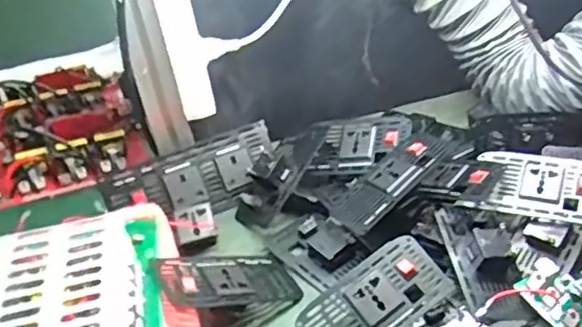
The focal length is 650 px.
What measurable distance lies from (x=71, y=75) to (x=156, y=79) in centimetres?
30.7

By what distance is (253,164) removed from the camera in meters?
0.747

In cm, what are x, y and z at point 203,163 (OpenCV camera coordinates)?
(-9.5, 0.0, 75.2)

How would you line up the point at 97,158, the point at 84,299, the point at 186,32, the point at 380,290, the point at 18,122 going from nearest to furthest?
the point at 84,299, the point at 380,290, the point at 186,32, the point at 97,158, the point at 18,122

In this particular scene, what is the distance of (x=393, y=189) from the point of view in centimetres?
62.6

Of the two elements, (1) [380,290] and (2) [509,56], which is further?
(2) [509,56]

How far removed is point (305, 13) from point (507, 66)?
0.802 ft

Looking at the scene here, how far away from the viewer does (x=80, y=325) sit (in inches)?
19.93

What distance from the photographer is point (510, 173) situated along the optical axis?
63.2 centimetres

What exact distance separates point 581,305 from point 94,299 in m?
0.405

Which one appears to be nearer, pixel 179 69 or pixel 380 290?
pixel 380 290

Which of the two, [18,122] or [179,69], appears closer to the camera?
[179,69]

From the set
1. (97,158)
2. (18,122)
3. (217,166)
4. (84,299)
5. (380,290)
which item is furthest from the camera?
(18,122)

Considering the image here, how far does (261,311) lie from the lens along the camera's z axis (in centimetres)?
62.2

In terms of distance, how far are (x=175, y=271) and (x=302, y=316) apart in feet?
0.398

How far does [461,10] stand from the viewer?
745 mm

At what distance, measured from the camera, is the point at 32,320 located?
1.686ft

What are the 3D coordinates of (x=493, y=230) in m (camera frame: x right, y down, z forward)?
(0.190, 0.064, 0.594)

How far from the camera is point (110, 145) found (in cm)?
84.8

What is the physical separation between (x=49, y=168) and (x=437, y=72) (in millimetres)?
487

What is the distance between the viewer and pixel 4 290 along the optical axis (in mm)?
543

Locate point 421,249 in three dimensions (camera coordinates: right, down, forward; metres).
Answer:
(0.121, 0.081, 0.599)

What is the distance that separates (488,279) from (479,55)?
29.5cm
